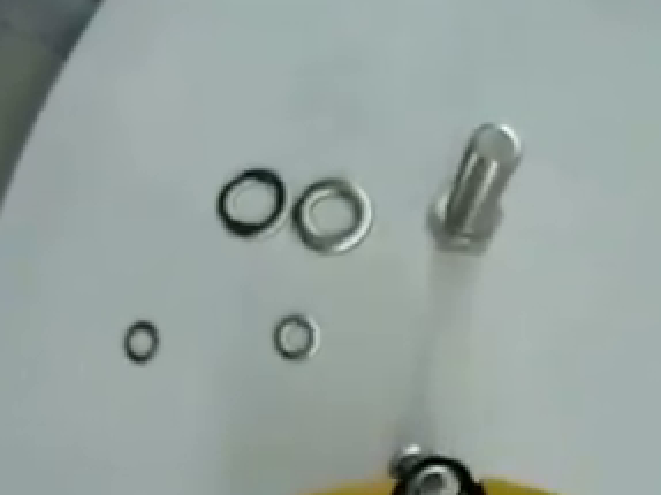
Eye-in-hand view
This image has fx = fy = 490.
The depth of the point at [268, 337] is 20 cm.
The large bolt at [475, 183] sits 17 cm from the camera.
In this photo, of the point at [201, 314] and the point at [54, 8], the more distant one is the point at [54, 8].
